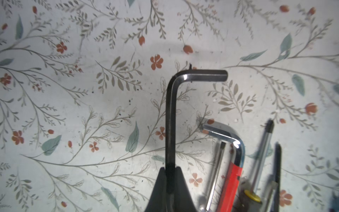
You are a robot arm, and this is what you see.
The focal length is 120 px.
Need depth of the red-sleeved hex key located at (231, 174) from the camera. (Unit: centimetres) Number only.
12.5
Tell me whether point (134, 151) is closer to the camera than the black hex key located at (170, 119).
no
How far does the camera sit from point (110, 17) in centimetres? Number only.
14.9
